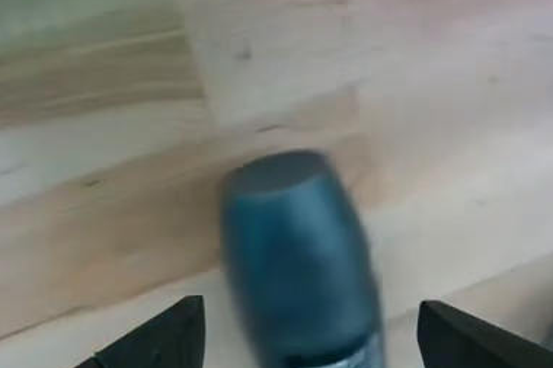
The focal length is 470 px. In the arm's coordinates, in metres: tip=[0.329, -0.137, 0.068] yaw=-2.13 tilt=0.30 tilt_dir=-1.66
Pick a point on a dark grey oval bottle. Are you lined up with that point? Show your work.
Dark grey oval bottle: pixel (293, 237)
Spot straight below the gripper: (286, 289)
Error right in the picture ≈ 0.002 m
Error up in the picture ≈ 0.014 m
Picture right, in the arm's axes = (cos(yaw), sin(yaw)) = (cos(-2.13), sin(-2.13)) = (-0.531, -0.848)
Picture up, in the arm's axes = (-sin(yaw), cos(yaw)) = (0.848, -0.531)
Move = error right × picture right + error up × picture up = 0.002 × (-0.531, -0.848) + 0.014 × (0.848, -0.531) = (0.011, -0.009) m
New position = tip + move = (0.329, -0.137) + (0.011, -0.009) = (0.340, -0.146) m
Length of the move = √(0.011² + (-0.009)²) = 0.014 m
Lined up (within 0.02 m)? 0.014 < 0.02, so yes
